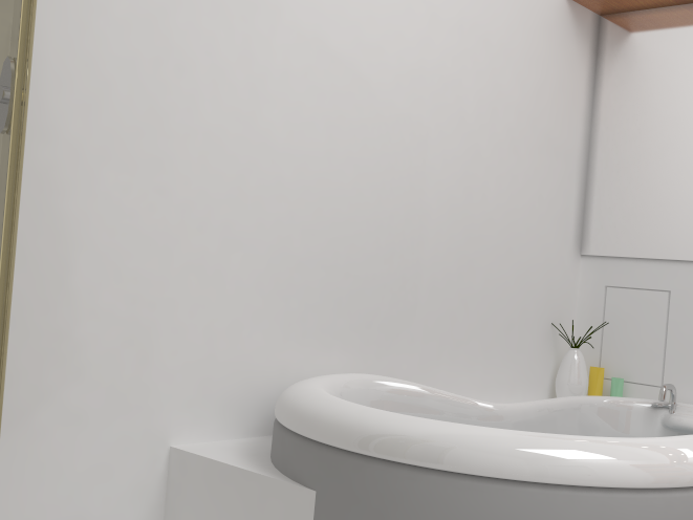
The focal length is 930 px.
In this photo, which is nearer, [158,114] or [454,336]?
[158,114]

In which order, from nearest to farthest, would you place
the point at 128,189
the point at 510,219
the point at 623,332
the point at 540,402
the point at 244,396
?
the point at 128,189 < the point at 244,396 < the point at 540,402 < the point at 510,219 < the point at 623,332

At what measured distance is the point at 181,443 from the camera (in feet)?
6.87

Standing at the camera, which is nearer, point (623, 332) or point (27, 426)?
point (27, 426)

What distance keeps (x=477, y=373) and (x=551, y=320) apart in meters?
0.48

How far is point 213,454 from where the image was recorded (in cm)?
202

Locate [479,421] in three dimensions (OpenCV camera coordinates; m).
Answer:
(0.37, 0.45, 2.56)

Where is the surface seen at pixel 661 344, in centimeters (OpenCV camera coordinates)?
(108, 29, 323)

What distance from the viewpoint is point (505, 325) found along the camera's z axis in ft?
10.1

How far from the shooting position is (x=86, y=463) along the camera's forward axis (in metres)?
1.91

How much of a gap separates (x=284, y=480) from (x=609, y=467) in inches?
24.6

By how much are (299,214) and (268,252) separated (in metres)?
0.14

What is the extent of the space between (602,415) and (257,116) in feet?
5.21

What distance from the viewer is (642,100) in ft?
10.9

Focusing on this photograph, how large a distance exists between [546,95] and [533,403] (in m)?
1.08

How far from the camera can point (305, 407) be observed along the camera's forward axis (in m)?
1.86

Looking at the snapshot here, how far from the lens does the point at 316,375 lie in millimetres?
2414

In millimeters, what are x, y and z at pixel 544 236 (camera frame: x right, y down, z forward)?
(687, -82, 3245)

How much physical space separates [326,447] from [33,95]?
0.88 meters

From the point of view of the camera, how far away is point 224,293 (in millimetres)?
2166

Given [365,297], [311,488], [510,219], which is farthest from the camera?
[510,219]

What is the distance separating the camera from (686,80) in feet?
10.6
